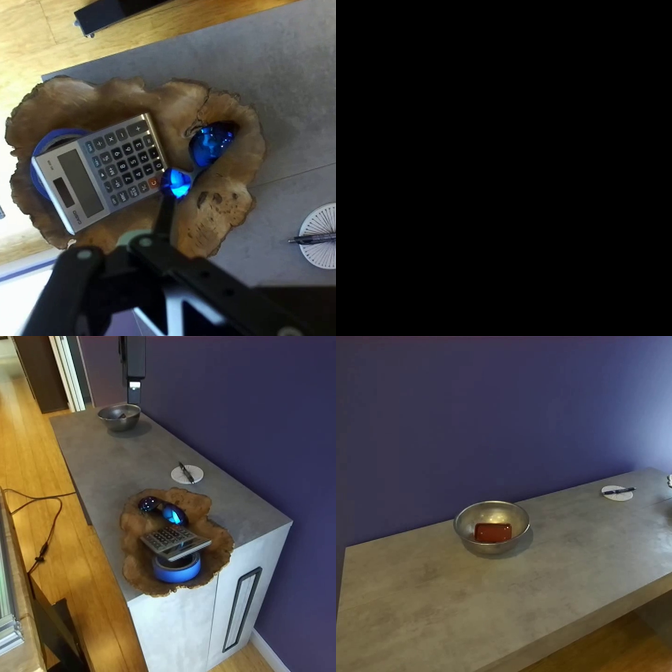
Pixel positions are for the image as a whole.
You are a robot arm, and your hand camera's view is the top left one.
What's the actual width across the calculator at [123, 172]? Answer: 14.2 centimeters
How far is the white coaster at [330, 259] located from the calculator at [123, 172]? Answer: 32.9 centimeters
